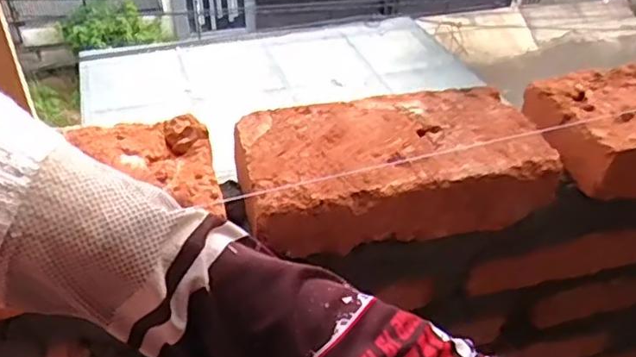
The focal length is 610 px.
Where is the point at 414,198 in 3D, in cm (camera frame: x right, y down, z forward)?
(5.9, 1.2, 37.2)

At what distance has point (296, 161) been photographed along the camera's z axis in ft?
1.25

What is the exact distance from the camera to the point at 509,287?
0.49 meters

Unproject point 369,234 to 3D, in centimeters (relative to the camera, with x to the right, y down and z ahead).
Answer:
(3.3, 3.6, 38.4)

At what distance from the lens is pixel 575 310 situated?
1.775 ft

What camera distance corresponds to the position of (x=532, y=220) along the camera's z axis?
1.433ft

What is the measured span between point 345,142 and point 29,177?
214 mm

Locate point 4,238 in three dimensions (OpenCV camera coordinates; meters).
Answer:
(-0.112, 0.022, 0.222)

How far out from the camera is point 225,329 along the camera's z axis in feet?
0.86

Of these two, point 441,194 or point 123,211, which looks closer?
point 123,211

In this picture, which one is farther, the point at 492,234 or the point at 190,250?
the point at 492,234

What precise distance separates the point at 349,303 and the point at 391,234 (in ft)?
0.33

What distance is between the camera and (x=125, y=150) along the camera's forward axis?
1.243ft

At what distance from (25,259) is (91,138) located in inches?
6.72

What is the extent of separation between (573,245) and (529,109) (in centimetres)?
11.4

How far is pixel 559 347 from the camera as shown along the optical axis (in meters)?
0.57

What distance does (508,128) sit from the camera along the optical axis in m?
0.42

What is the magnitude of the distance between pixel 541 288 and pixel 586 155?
0.14 meters

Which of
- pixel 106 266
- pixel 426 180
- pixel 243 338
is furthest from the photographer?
pixel 426 180

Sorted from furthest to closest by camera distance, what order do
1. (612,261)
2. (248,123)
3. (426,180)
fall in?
(612,261) > (248,123) > (426,180)

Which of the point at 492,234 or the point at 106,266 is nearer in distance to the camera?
the point at 106,266

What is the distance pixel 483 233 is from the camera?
419mm

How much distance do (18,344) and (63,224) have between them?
0.545 feet
